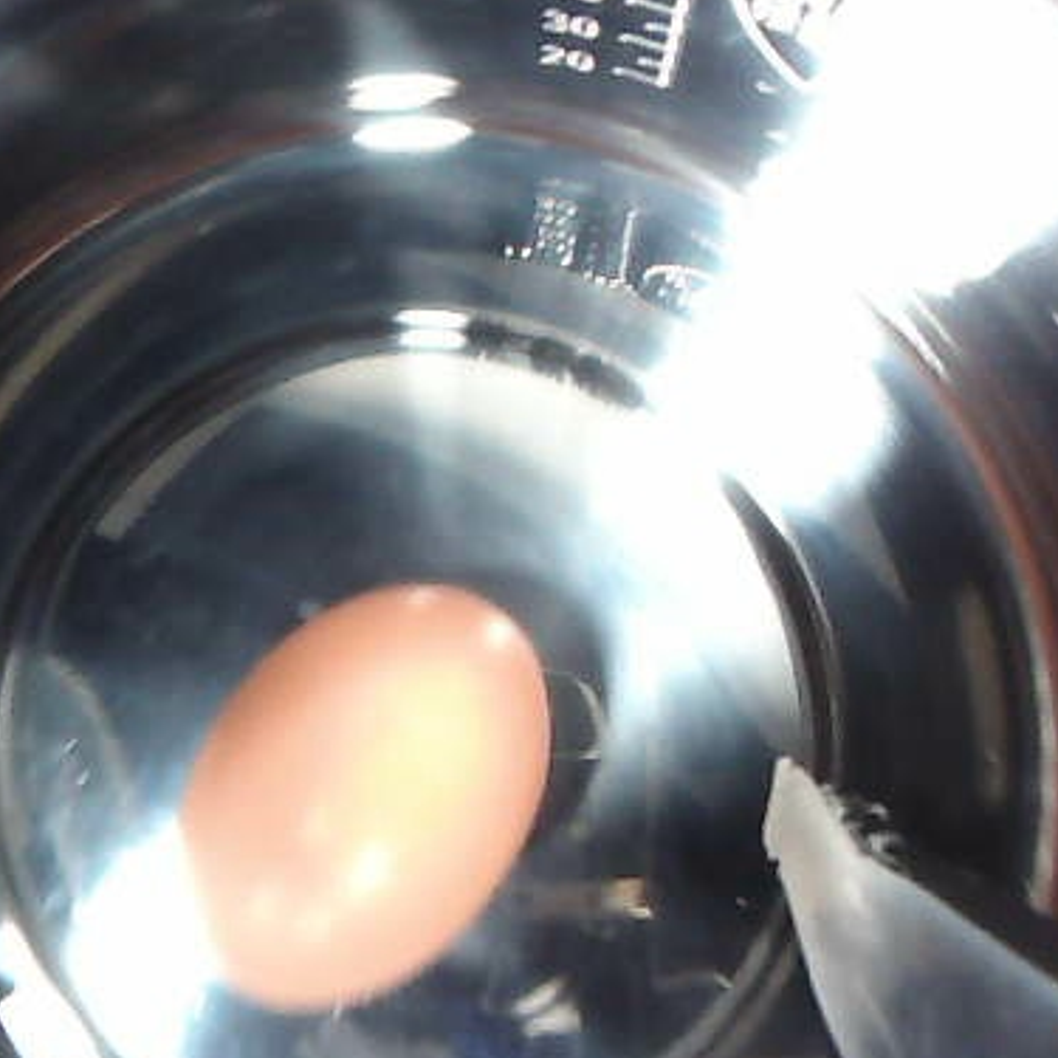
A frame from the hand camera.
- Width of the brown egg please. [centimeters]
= 4.2
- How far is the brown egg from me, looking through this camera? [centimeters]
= 15.4
